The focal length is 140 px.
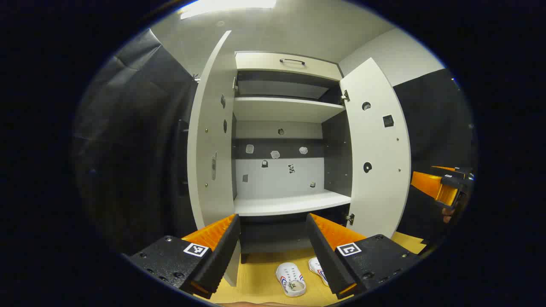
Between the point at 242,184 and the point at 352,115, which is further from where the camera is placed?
the point at 242,184

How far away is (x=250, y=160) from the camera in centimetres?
68.0

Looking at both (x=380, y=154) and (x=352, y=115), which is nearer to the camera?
(x=380, y=154)

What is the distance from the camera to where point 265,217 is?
63.7 centimetres

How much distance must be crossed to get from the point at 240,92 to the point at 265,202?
64.2 centimetres

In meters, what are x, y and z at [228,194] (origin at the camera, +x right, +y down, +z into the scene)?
(-0.119, 0.123, 0.342)

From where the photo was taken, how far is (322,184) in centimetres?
70.6

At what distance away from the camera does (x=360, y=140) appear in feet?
1.402

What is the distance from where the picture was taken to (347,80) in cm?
43.9

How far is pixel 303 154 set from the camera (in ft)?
2.304

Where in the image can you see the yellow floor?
(256,277)

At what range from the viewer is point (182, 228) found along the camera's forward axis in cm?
60.3

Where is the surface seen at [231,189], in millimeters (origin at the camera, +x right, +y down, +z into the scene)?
(-122, 119, 378)

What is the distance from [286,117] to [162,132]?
27.20 inches

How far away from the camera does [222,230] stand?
106 millimetres

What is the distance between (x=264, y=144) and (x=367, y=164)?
0.484 metres

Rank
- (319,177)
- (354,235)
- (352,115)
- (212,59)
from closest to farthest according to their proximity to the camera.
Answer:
(354,235)
(212,59)
(352,115)
(319,177)

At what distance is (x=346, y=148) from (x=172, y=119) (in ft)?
3.178
